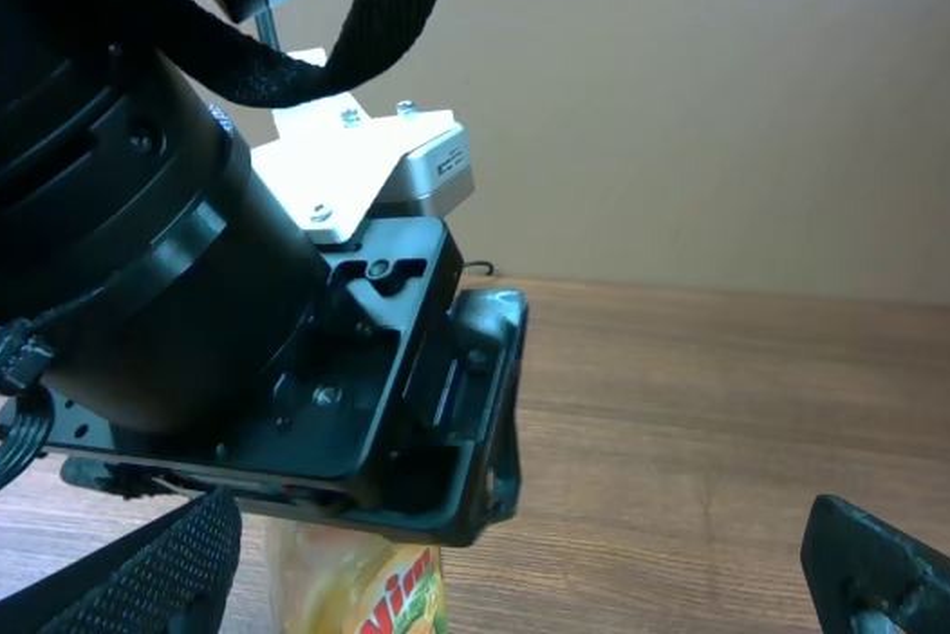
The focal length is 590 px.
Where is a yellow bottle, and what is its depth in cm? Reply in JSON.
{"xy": [356, 586], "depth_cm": 16.5}
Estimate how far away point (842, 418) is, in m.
0.419
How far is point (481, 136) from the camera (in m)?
0.572
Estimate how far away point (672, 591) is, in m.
0.292
